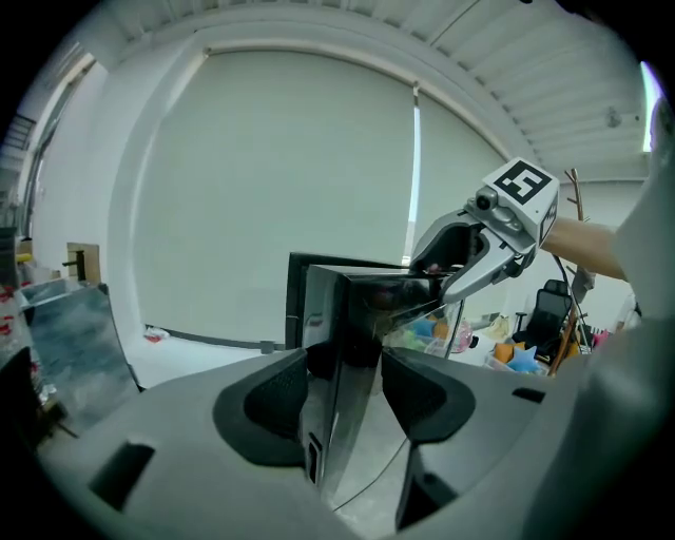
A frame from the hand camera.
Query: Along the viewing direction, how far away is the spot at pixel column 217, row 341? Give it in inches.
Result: 30.8 in
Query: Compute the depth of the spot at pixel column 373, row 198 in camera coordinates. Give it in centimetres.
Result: 88.3 cm
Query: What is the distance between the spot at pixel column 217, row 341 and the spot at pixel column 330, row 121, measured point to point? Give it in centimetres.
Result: 147.8 cm
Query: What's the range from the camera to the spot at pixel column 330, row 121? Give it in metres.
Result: 0.737 m
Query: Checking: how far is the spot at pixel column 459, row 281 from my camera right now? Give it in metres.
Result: 0.151 m
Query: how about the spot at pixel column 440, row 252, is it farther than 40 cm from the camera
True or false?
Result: false
